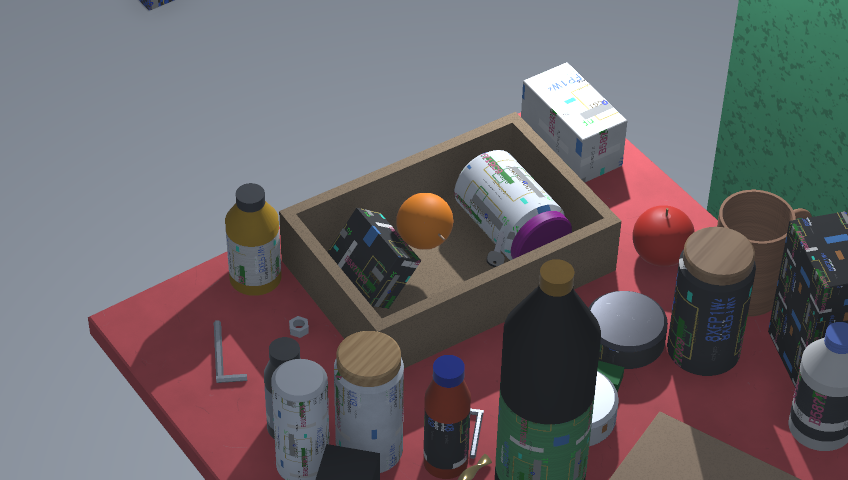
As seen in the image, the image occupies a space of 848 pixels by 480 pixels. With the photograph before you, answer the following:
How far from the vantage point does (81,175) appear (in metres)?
3.677

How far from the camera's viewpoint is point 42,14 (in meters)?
3.979

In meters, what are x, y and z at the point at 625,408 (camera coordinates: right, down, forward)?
(0.204, 0.171, 2.149)

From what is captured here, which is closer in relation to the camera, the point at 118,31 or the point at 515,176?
the point at 515,176

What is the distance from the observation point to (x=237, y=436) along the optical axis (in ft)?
6.944

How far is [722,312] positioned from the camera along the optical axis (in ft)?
6.903

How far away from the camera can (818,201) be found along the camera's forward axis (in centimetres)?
263.9

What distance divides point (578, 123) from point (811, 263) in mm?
378

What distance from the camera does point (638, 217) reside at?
2340 mm

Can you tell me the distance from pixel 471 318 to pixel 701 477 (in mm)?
297

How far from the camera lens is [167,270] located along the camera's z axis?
352.1 cm

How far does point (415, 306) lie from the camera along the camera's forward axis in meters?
2.141

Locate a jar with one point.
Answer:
(509,204)

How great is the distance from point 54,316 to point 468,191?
1.344 m

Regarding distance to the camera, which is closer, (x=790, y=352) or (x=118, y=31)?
(x=790, y=352)

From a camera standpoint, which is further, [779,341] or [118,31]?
[118,31]

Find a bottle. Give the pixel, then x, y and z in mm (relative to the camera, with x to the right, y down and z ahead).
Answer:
(547, 382), at (110, 127, 1891)

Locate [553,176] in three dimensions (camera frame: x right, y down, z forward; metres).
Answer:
(0.140, -0.069, 2.299)

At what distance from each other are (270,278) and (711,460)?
0.505 metres
